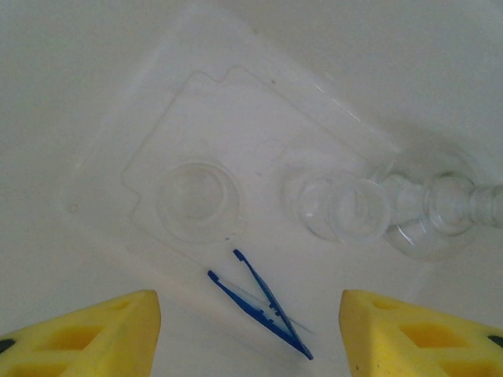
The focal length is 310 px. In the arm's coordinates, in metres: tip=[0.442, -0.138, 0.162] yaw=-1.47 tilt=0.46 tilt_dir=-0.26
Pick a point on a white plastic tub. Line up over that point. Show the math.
White plastic tub: pixel (121, 89)
Where the gripper would land: (216, 233)
Error right in the image ≈ -0.064 m
Error up in the image ≈ 0.102 m
Image right, in the arm's axes = (cos(yaw), sin(yaw)) = (cos(-1.47), sin(-1.47)) = (0.101, -0.995)
Image up, in the arm's axes = (-sin(yaw), cos(yaw)) = (0.995, 0.101)
Move = error right · image right + error up · image up = -0.064 · (0.101, -0.995) + 0.102 · (0.995, 0.101) = (0.095, 0.074) m
Goal = tip + move = (0.442, -0.138) + (0.095, 0.074) = (0.537, -0.064) m
Length of the move = √(0.095² + 0.074²) = 0.120 m
Lined up already (within 0.02 m)? 0.120 ≥ 0.02, so no
